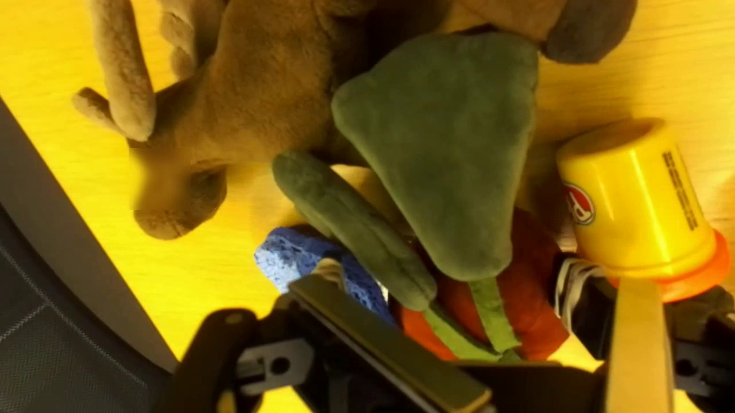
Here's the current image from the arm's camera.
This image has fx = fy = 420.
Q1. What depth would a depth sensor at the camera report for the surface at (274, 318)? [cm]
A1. 11.4

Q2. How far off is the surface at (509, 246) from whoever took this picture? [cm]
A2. 14.3

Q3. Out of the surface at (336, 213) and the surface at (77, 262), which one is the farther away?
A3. surface at (77, 262)

